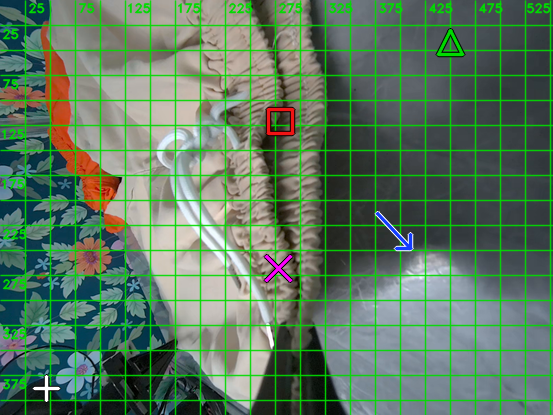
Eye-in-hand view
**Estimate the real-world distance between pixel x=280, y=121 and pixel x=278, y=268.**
2.6 in

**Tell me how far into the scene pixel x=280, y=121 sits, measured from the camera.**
4.5 in

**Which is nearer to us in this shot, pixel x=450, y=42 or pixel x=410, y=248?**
pixel x=450, y=42

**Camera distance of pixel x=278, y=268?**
4.0 in

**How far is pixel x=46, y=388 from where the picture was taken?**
14.5 in

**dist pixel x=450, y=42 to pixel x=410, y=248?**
3.0 in

